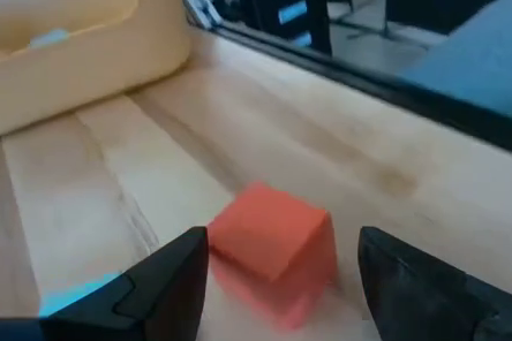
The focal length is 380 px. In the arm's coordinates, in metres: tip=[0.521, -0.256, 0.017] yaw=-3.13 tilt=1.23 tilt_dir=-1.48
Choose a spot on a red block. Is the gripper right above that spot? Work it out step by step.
Red block: pixel (271, 247)
Spot straight below the gripper: (288, 245)
Gap right in the image ≈ -0.004 m
Gap up in the image ≈ -0.004 m
Image right, in the arm's axes = (cos(yaw), sin(yaw)) = (cos(-3.13), sin(-3.13)) = (-1.000, -0.012)
Image up, in the arm's axes = (-sin(yaw), cos(yaw)) = (0.012, -1.000)
Move = gap right × image right + gap up × image up = -0.004 × (-1.000, -0.012) + (-0.004) × (0.012, -1.000) = (0.004, 0.004) m
Target = tip + move = (0.521, -0.256) + (0.004, 0.004) = (0.525, -0.252) m
Distance to move = √(0.004² + 0.004²) = 0.006 m
Lined up (within 0.02 m)? 0.006 < 0.02, so yes
